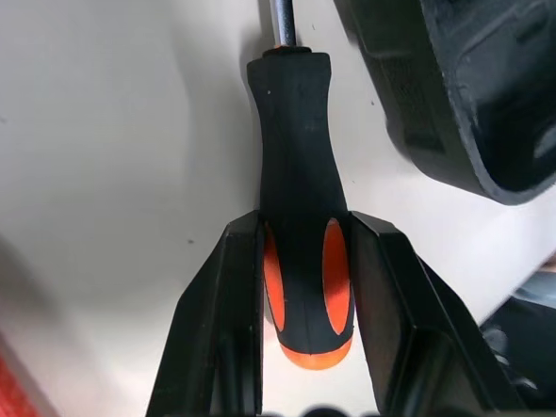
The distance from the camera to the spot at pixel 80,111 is 3.0 inches.
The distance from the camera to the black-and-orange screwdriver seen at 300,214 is 3.5 inches.
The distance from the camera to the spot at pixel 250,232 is 3.4 inches.
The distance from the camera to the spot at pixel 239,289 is 2.7 inches.
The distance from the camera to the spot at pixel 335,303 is 3.7 inches.
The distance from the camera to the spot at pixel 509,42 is 4.5 inches.
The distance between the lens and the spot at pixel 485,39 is 4.3 inches.
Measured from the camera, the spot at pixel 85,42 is 2.9 inches away.
